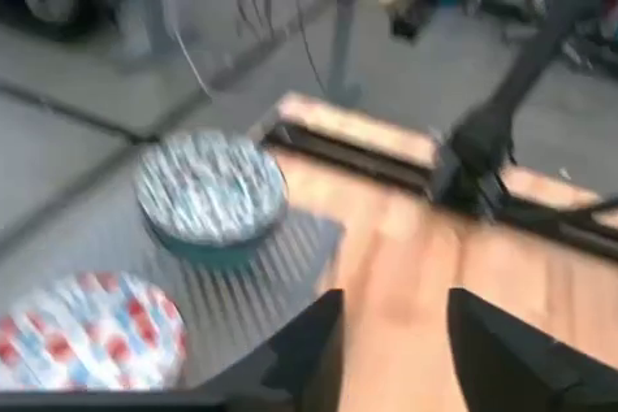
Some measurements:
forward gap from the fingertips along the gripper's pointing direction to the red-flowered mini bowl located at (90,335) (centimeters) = 16.5
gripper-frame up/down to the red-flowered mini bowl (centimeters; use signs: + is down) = +11.6
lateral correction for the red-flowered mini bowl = left
